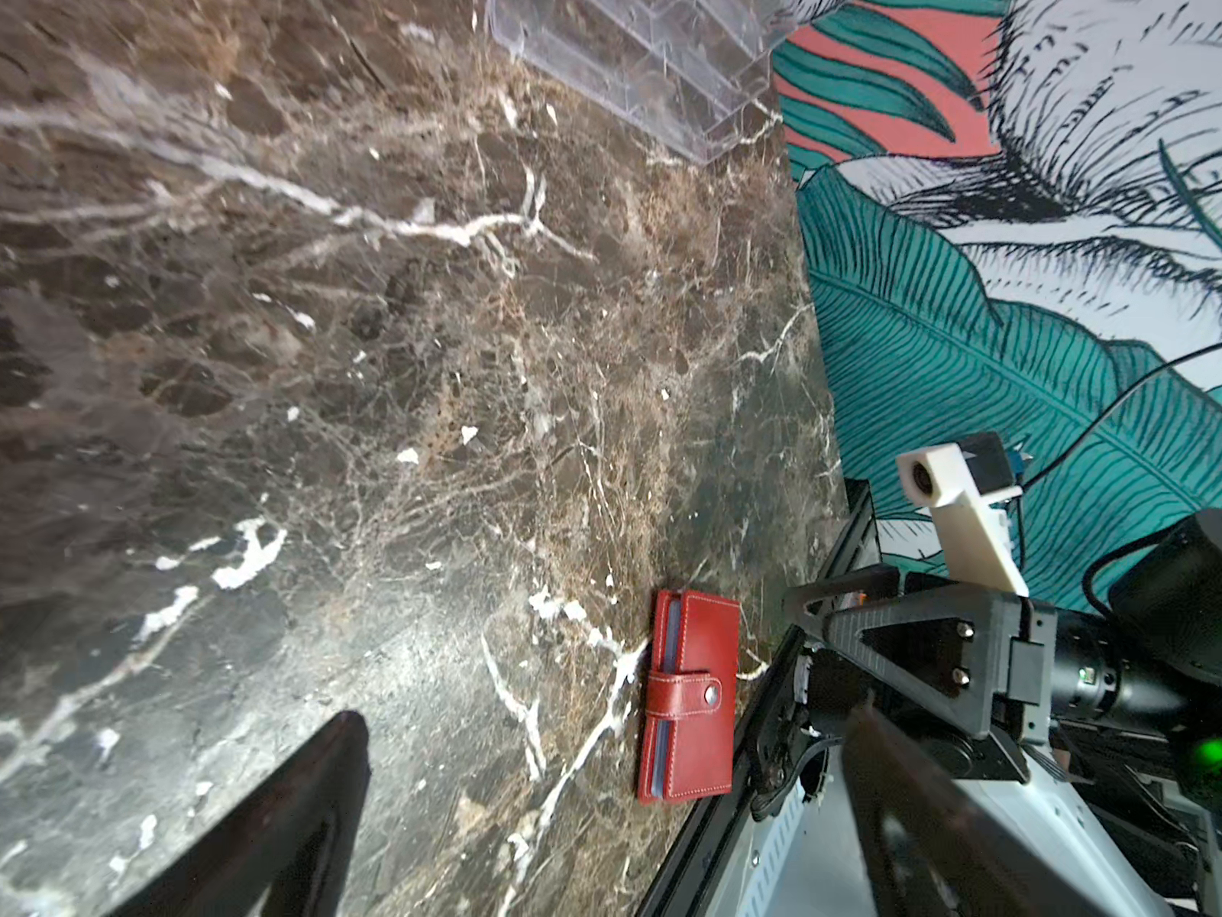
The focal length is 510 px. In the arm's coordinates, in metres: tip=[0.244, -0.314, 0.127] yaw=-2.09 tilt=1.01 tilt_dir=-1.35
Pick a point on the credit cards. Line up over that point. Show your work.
Credit cards: at (661, 755)
Where the gripper would land: (328, 648)
Error right in the image ~ 0.175 m
Error up in the image ~ -0.080 m
Image right, in the arm's axes = (cos(yaw), sin(yaw)) = (cos(-2.09), sin(-2.09)) = (-0.496, -0.868)
Image up, in the arm's axes = (-sin(yaw), cos(yaw)) = (0.868, -0.496)
Move = error right * image right + error up * image up = 0.175 * (-0.496, -0.868) + (-0.080) * (0.868, -0.496) = (-0.156, -0.112) m
Target = tip + move = (0.244, -0.314) + (-0.156, -0.112) = (0.088, -0.426) m
Length of the move = sqrt((-0.156)**2 + (-0.112)**2) = 0.192 m
Lined up to begin with (within 0.02 m)? 0.192 >= 0.02, so no
